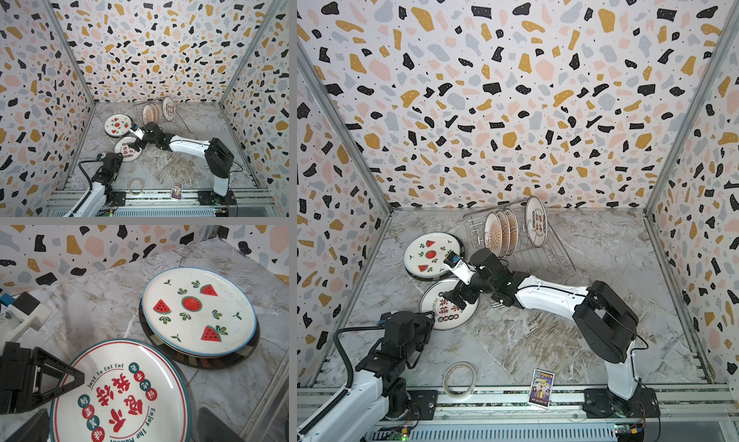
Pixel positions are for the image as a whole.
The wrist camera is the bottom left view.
How far does the hand have to reach forward to get level with the dark striped plate near x=214, y=361?
Answer: 13.3 centimeters
What direction, left or right, puts the gripper in line with the watermelon plate near x=197, y=308?
Answer: right
Is the dark striped plate near x=214, y=361 left or right of the robot hand?
Answer: right
From this vantage point, how far off is the watermelon plate near x=197, y=308?
Answer: 30.0 centimeters
